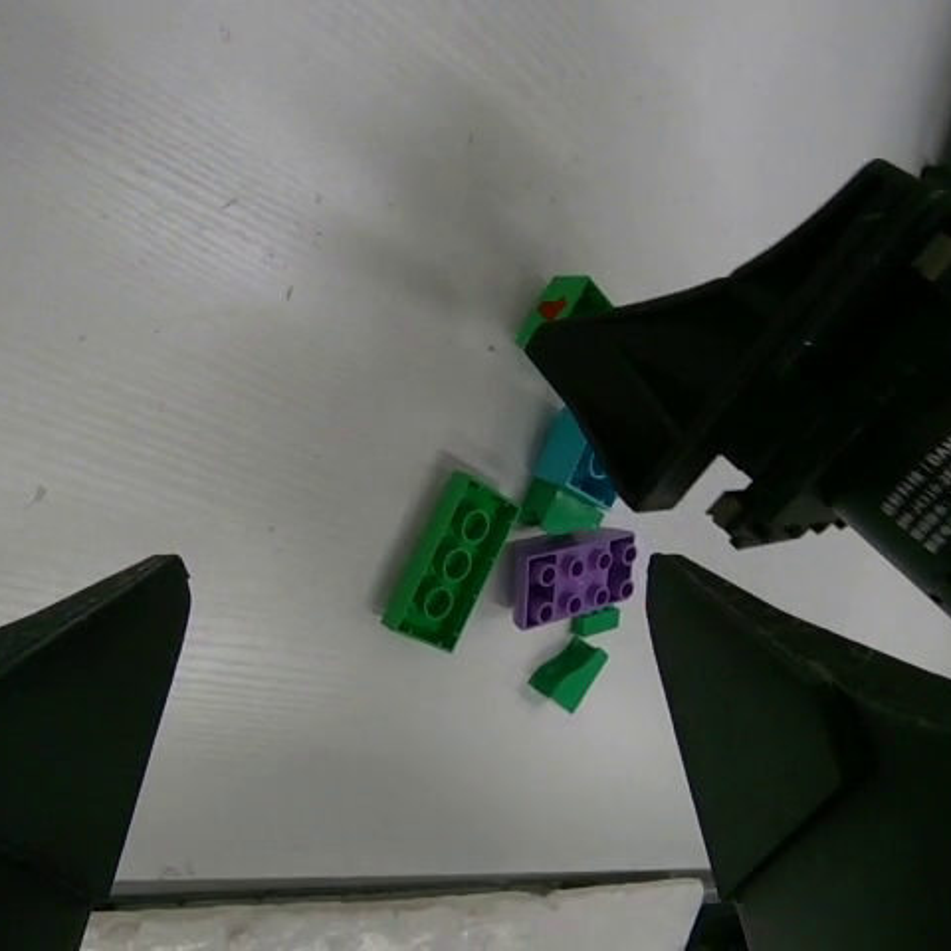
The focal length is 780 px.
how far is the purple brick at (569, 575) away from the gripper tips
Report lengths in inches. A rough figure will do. 7
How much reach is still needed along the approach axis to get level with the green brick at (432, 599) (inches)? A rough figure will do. 3
